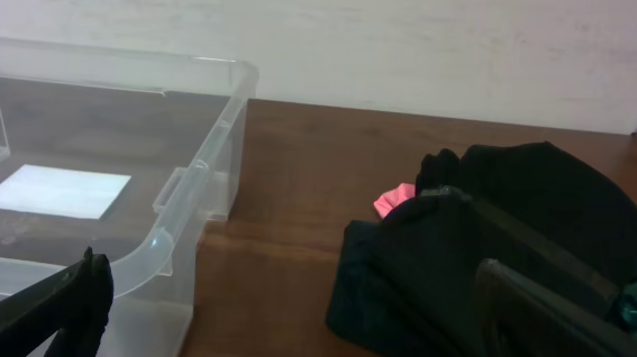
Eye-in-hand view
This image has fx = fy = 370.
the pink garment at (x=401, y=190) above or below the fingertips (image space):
above
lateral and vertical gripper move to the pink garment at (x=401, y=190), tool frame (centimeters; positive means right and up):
(11, -11)
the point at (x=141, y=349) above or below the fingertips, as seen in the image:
below
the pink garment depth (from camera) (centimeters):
36
